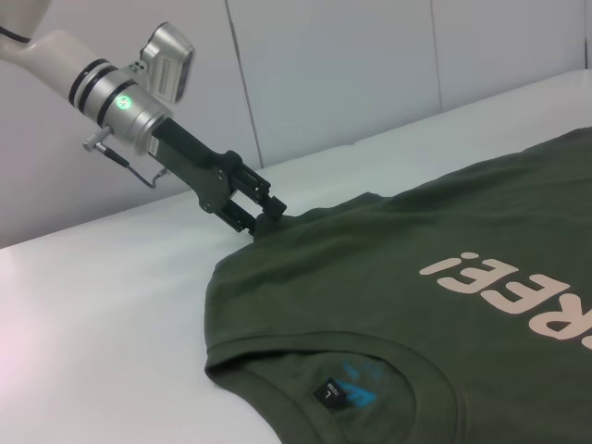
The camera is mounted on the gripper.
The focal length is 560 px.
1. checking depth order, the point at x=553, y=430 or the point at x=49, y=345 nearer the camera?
point at x=553, y=430
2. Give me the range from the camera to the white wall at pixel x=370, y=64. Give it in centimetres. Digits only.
98.5
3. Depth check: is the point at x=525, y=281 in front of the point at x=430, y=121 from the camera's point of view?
Yes
